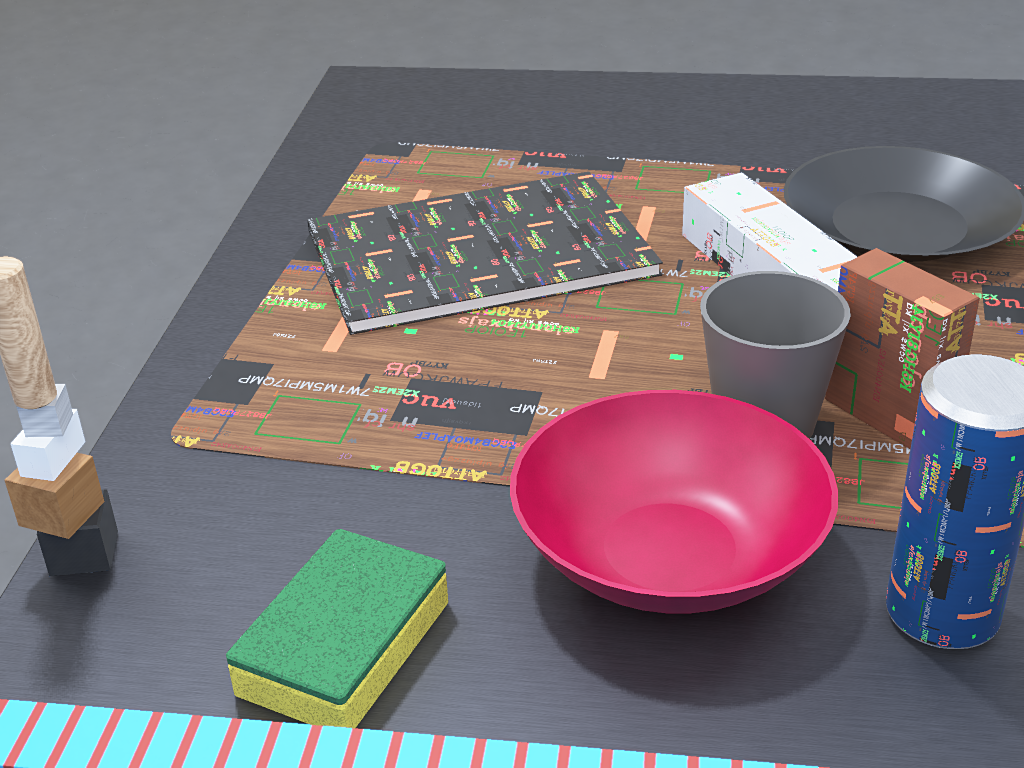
estimated 3D distance, the can near column 960, row 504 to the point at column 876, row 355 (millimetres)	179
the box near column 895, row 339 observed depth (millimetres)	740
extra camera distance the point at column 164, row 274 compared to the can near column 960, row 504 (millimetres)	1712
